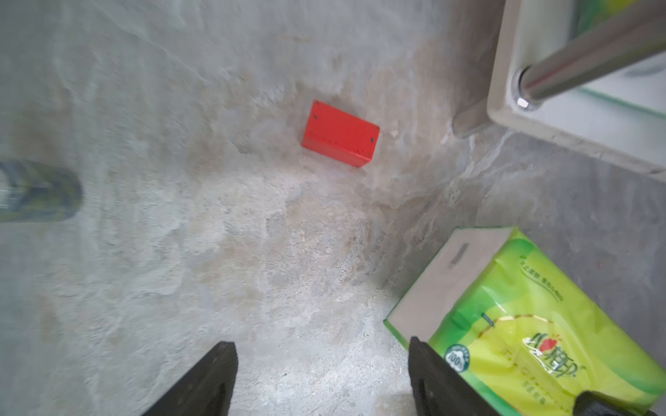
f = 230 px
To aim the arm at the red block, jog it 13mm right and 61mm up.
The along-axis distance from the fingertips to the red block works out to 127mm.
